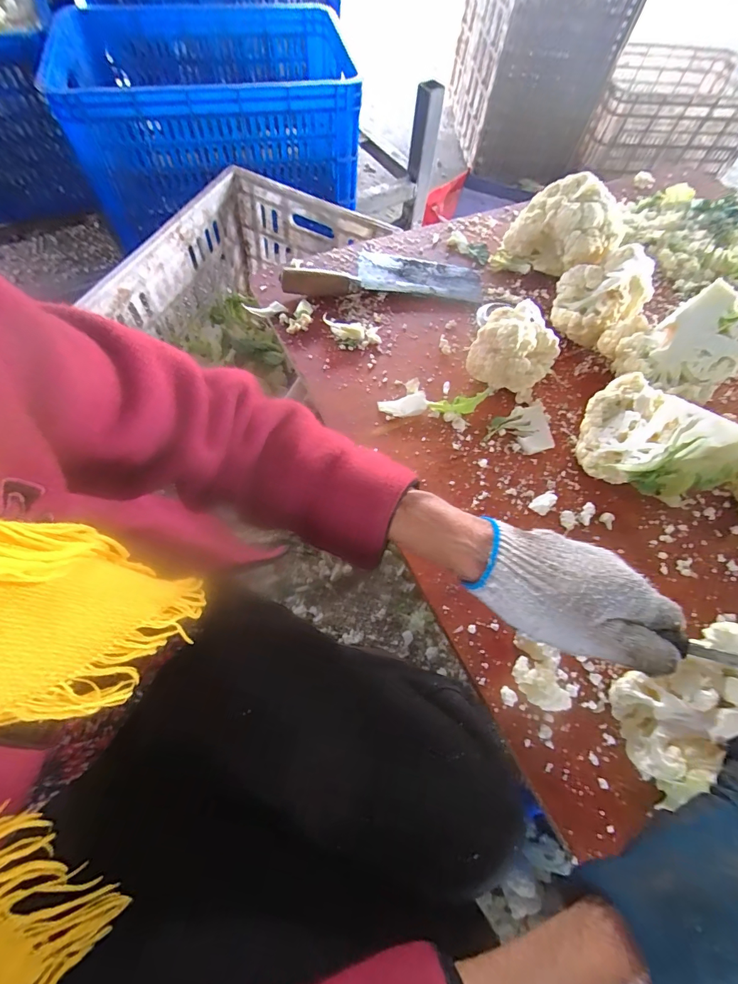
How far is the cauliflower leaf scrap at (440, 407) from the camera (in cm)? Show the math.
Edge pixels: (377, 403), (483, 401)
True size ≈ 11.5 cm
Size in the image = √((483 − 377)² + (403 − 401)²) = 106 px
Focal length ≈ 400 px
Depth = focal length × true size ÷ size in the image = 400 × 11.5 ÷ 106 = 43.4 cm
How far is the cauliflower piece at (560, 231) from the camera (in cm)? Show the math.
Edge pixels: (499, 263), (604, 184)
True size ≈ 17.6 cm
Size in the image = √((604 − 499)² + (263 − 184)²) = 131 px
Depth = focal length × true size ÷ size in the image = 400 × 17.6 ÷ 131 = 53.7 cm
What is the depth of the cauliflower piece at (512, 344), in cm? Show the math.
Edge pixels: (537, 306), (491, 389)
True size ≈ 10.6 cm
Size in the image = √((537 − 491)² + (389 − 306)²) = 95 px
Depth = focal length × true size ÷ size in the image = 400 × 10.6 ÷ 95 = 44.6 cm
